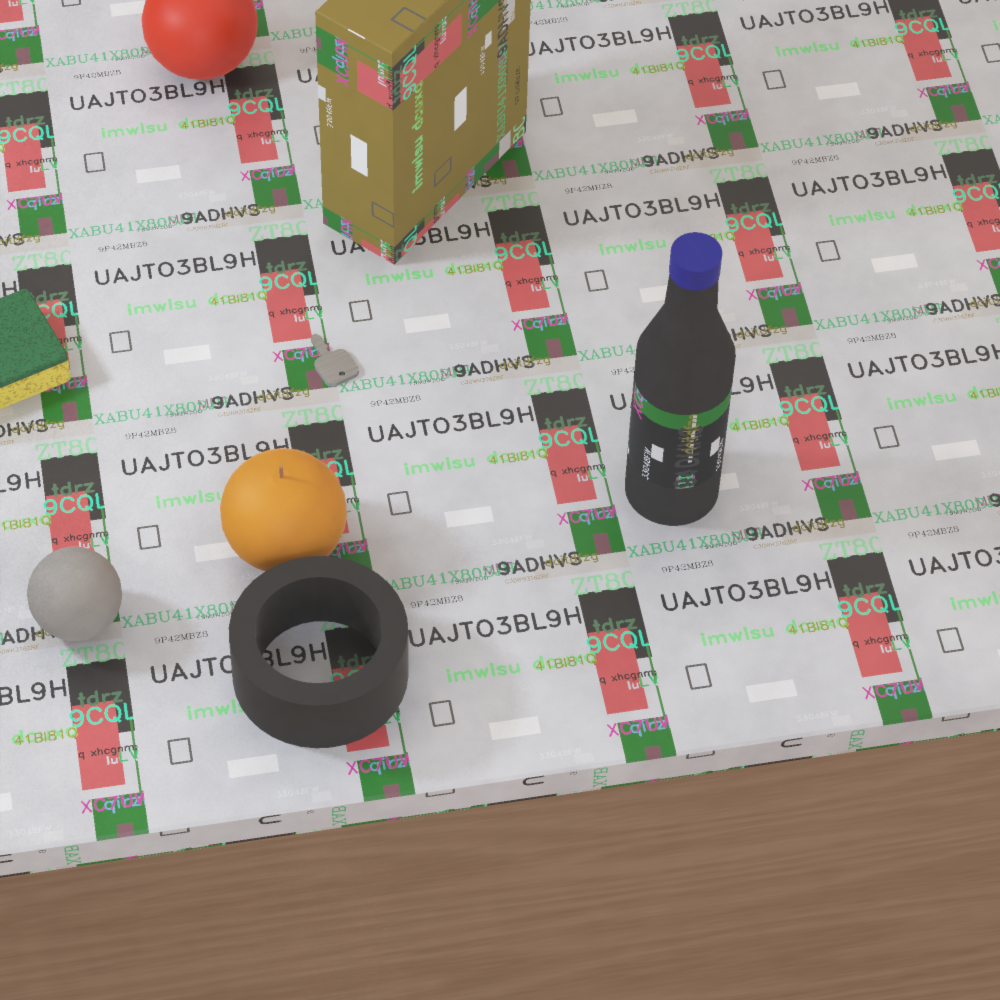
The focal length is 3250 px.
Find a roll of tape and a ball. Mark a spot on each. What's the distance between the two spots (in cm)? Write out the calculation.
Roll of tape: at (317, 601), depth ≈ 198.0 cm
Ball: at (74, 593), depth ≈ 194.4 cm
Difference in the image plane ≈ 14.4 cm
Depth difference = 198.0 - 194.4 = 3.6 cm
Distance = sqrt(difference in the image plane^2 + depth difference^2) = sqrt(14.4^2 + 3.6^2) = 14.8 cm
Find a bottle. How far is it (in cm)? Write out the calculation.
Position in the image: (681, 392)
Edges: (634, 374), (732, 383)
Size in the image = sqrt((732 - 634)^2 + (383 - 374)^2) = 98 px
Real size ≈ 5.9 cm
Depth = focal length * real size / size in the image = 3250 * 5.9 / 98 = 195.7 cm
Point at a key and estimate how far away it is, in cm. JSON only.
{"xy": [333, 363], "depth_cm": 211.3}
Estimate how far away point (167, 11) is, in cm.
220.9
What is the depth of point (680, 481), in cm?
200.7
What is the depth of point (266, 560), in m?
1.979
